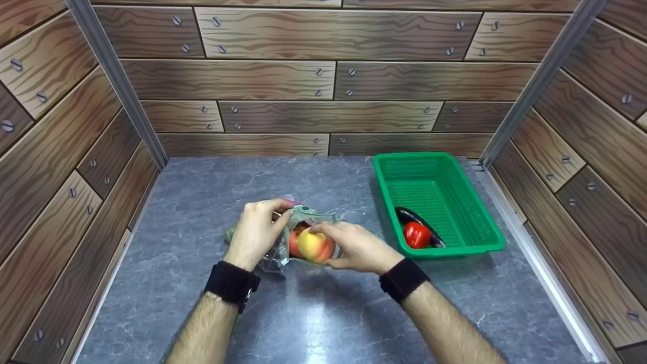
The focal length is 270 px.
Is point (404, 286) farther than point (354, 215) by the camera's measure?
No

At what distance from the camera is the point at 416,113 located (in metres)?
0.895

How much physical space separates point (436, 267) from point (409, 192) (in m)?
0.258

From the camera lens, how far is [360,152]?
1.004m

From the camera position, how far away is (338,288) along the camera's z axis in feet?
2.280

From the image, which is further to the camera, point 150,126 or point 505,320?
point 150,126

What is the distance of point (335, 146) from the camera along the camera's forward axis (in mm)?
986

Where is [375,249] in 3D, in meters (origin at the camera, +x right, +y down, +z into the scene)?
(0.119, 0.142, 0.528)

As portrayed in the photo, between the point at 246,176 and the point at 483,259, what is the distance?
29.88 inches

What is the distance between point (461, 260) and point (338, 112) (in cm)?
55.7

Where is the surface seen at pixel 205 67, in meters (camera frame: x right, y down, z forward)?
(-0.297, -0.299, 0.757)

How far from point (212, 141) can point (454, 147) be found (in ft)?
2.859

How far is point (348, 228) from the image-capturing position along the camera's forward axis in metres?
0.563

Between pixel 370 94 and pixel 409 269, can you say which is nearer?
pixel 409 269

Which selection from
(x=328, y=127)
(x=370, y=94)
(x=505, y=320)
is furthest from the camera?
(x=328, y=127)

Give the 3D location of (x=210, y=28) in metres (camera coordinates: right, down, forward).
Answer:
(-0.254, -0.366, 0.680)

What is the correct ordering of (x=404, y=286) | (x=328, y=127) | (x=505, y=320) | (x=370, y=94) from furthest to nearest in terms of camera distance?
(x=328, y=127) → (x=370, y=94) → (x=505, y=320) → (x=404, y=286)

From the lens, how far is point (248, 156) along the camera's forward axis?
100.8 cm

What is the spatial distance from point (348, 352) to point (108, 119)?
83.9 centimetres

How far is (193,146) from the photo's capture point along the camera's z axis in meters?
0.967

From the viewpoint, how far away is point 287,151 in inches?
39.56

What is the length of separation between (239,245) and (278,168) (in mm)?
513

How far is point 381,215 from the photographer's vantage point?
33.28 inches
